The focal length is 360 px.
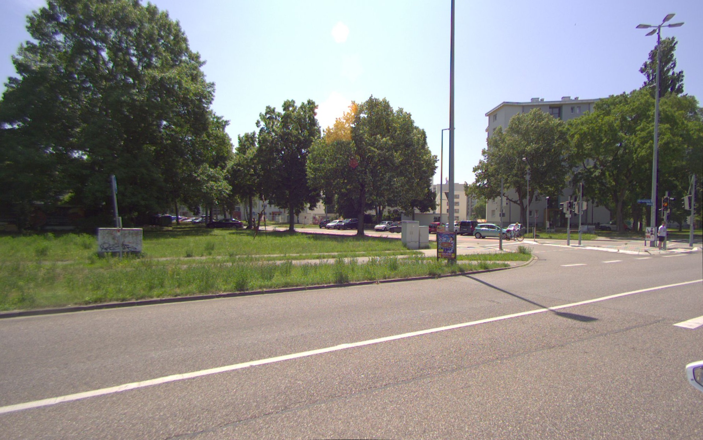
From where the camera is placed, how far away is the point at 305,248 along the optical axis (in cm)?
1840

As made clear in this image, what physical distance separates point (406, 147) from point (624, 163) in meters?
36.2

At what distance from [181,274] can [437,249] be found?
8.02 m

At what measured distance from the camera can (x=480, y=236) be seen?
34.7 m

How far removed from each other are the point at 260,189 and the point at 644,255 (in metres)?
32.6

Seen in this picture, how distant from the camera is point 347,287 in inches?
339

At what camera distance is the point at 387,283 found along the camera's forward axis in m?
9.15

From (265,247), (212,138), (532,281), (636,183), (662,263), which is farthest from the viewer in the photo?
(636,183)

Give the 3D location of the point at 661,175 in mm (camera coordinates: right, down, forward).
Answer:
(38265, -5588, 44902)

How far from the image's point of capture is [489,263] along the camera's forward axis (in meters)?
12.4

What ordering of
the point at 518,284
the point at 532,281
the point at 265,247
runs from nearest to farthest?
the point at 518,284
the point at 532,281
the point at 265,247

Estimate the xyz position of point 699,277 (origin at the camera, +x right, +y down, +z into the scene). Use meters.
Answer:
(9.53, 1.44, 9.94)

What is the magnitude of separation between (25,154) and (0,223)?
14.1 m

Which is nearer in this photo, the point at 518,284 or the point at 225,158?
the point at 518,284

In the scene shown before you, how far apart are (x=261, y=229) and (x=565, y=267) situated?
1140 inches

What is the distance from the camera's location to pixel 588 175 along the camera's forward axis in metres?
48.5

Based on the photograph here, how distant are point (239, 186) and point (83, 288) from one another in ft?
125

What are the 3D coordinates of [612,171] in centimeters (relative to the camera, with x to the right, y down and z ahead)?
(3405, -649, 4757)

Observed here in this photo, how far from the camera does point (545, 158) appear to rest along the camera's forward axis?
1931 inches

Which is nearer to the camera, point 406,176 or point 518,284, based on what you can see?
point 518,284

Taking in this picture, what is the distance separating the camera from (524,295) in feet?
24.8

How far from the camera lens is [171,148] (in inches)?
1313

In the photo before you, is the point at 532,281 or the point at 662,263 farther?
the point at 662,263
